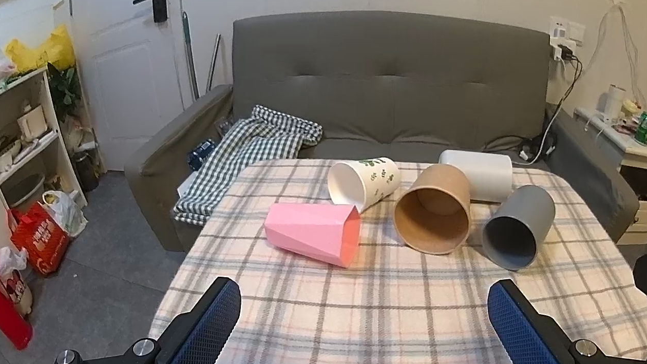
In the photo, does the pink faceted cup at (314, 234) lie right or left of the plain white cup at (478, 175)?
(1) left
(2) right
1
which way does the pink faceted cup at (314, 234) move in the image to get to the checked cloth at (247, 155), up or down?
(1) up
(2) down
1
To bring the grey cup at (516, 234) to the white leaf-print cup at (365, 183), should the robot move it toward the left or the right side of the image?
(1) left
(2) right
1
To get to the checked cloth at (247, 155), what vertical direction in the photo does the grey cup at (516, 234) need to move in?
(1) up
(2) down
1
